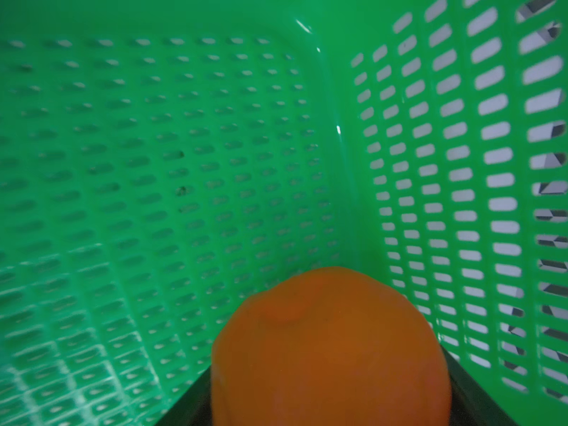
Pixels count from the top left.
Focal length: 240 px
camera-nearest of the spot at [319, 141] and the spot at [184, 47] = spot at [184, 47]
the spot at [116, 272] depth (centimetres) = 10.4
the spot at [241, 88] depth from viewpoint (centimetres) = 11.4
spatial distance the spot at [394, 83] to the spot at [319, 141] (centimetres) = 4.2
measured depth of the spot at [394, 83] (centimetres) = 10.0
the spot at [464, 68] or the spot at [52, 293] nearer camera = spot at [464, 68]
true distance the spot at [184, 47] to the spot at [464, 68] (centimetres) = 10.8
